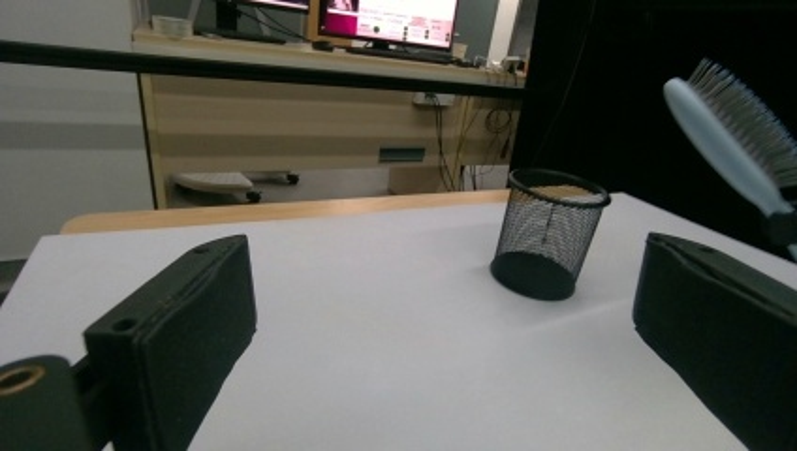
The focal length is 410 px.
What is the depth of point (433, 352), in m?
0.289
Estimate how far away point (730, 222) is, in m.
1.193
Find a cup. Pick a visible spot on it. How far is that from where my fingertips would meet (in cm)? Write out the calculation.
Where the fingertips would meet: at (434, 252), depth ~ 11.4 cm
Cup: at (557, 202), depth ~ 33.1 cm
Ahead = object depth - fingertip depth = 33.1 - 11.4 = 21.7 cm
Right of the fingertips ~ 11.9 cm
Down from the fingertips ~ -2.7 cm
Distance = sqrt(ahead**2 + right**2 + down**2) = sqrt(21.7**2 + 11.9**2 + (-2.7)**2) = 24.9 cm
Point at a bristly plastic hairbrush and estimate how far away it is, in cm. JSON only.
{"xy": [743, 139], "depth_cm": 28.3}
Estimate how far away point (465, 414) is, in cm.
24.3
